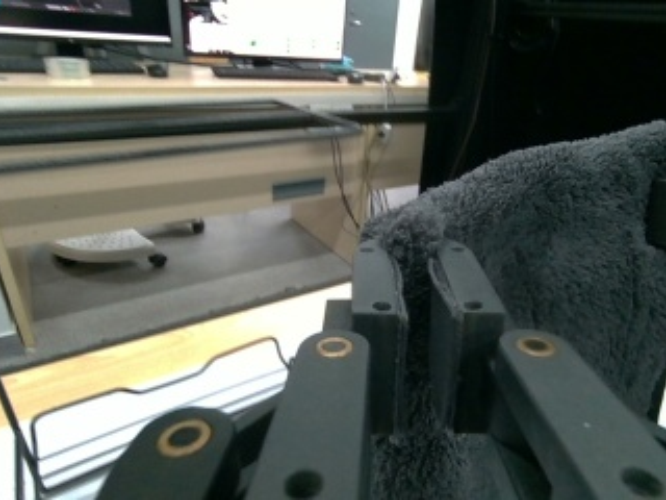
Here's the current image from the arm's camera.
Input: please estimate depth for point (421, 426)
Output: Approximately 3.9 in.
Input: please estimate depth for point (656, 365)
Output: Approximately 6.0 in.
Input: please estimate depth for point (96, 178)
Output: Approximately 51.5 in.
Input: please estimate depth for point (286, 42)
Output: Approximately 67.9 in.
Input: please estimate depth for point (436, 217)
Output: Approximately 4.3 in.
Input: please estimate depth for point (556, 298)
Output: Approximately 5.6 in.
